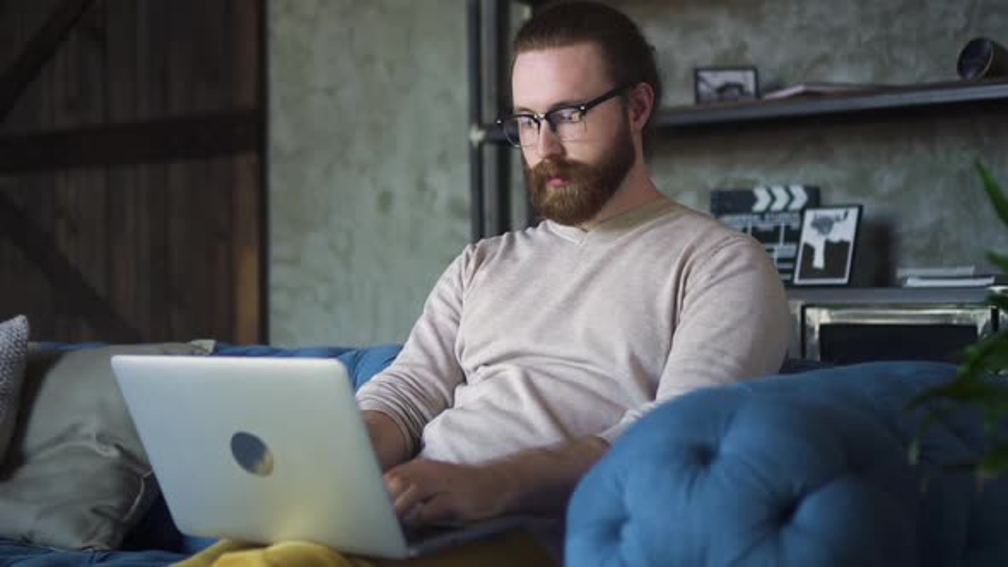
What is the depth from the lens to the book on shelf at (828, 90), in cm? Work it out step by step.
Edge pixels: (761, 96), (896, 85)
Actual size parallel to the image plane: about 34.1 cm
Apparent size = sqrt((896 - 761)^2 + (96 - 85)^2) = 135 px
Focal length: about 1300 px
Distance = focal length * actual size / apparent size = 1300 * 34.1 / 135 = 328.4 cm
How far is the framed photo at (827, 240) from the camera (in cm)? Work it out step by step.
Edge pixels: (833, 206), (820, 285)
Actual size parallel to the image plane: about 20.7 cm
Apparent size = sqrt((833 - 820)^2 + (285 - 206)^2) = 80 px
Distance = focal length * actual size / apparent size = 1300 * 20.7 / 80 = 336.4 cm
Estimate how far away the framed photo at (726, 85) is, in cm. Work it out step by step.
Edge pixels: (693, 85), (758, 83)
Actual size parallel to the image plane: about 17.7 cm
Apparent size = sqrt((758 - 693)^2 + (85 - 83)^2) = 65 px
Distance = focal length * actual size / apparent size = 1300 * 17.7 / 65 = 354.0 cm
